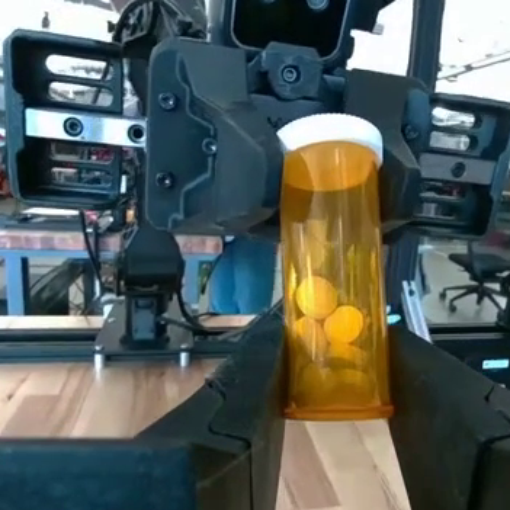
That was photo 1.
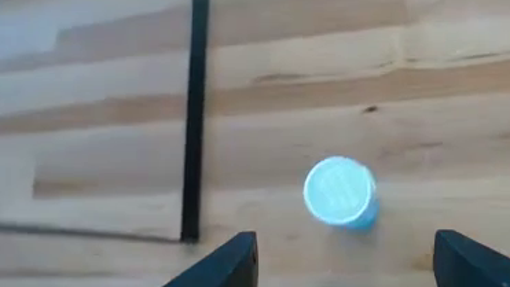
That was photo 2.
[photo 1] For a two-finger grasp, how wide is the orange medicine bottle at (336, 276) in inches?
0.8
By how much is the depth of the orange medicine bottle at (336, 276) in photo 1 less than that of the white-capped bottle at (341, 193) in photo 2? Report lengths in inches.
2.9
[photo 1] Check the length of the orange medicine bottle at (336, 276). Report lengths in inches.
2.6
